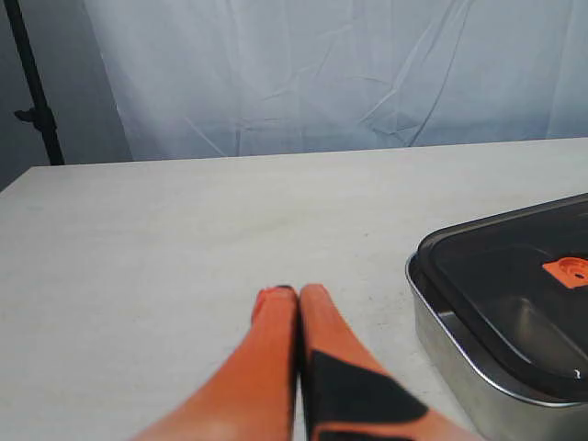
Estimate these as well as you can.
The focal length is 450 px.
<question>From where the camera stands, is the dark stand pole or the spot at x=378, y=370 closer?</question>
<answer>Between the dark stand pole and the spot at x=378, y=370, the one closer to the camera is the spot at x=378, y=370.</answer>
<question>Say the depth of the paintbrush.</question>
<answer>I can't answer that: there isn't a paintbrush in the photo.</answer>
